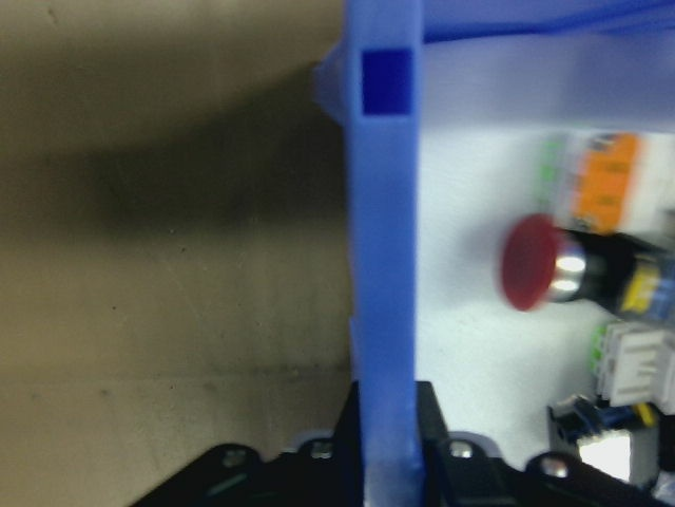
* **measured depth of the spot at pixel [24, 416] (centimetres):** 28
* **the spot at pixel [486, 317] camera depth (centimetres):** 21
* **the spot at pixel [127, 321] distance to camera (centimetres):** 26
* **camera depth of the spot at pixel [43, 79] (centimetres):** 22
